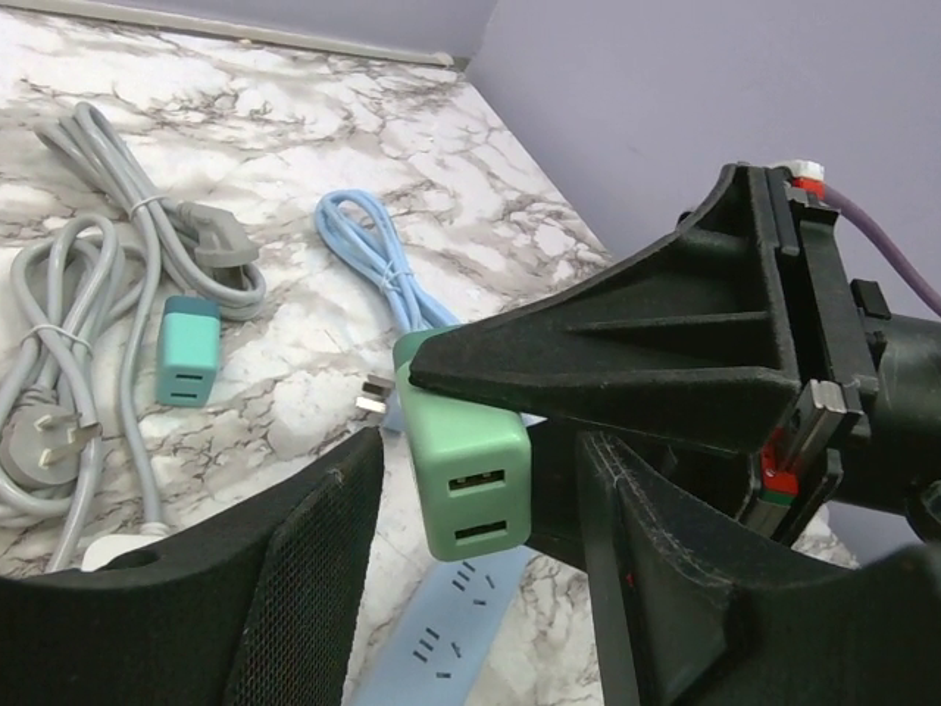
Given that the white power strip won't move, must the teal cube charger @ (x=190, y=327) go left or right to reach it? Answer: right
As the frame is displayed, does the white power strip sit down or up from the teal cube charger? Answer: down
